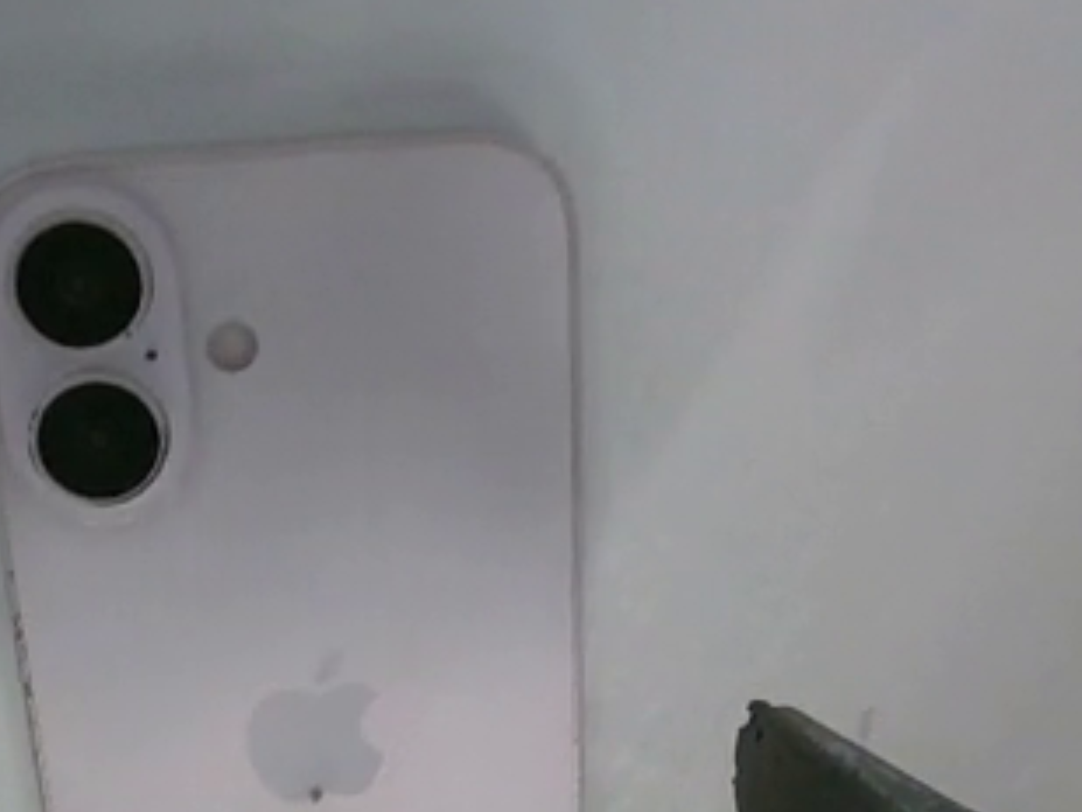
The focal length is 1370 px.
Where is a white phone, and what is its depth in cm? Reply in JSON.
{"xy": [281, 362], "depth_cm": 16.1}
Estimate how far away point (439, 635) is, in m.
0.175
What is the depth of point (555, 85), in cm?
15.7
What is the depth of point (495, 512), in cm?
17.1
